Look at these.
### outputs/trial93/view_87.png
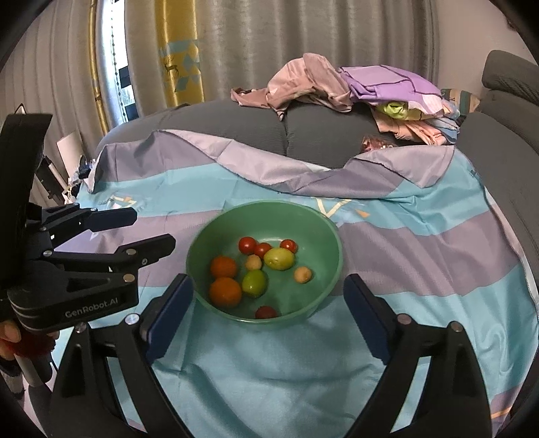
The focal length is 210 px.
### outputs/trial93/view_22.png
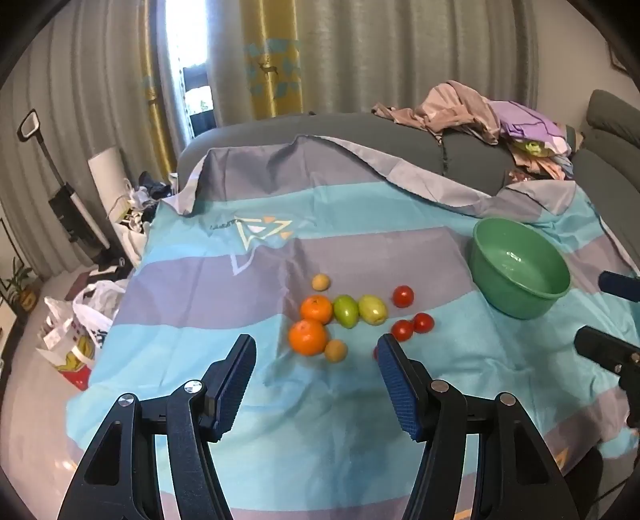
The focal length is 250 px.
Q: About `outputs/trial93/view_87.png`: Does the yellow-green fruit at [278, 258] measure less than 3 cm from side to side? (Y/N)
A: N
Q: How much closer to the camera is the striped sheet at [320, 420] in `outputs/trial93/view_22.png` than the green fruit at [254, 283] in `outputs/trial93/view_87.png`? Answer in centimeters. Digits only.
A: 5.6
